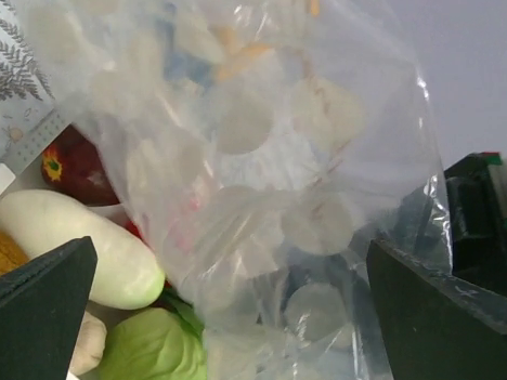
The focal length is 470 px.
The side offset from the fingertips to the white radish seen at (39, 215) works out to 5 inches to the left.
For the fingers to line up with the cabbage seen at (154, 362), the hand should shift 2 inches to the left.
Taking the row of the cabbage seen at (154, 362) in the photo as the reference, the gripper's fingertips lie above it.
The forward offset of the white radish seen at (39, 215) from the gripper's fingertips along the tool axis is 4 inches.
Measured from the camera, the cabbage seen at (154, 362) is 12 inches away.
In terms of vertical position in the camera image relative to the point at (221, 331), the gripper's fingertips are further up.
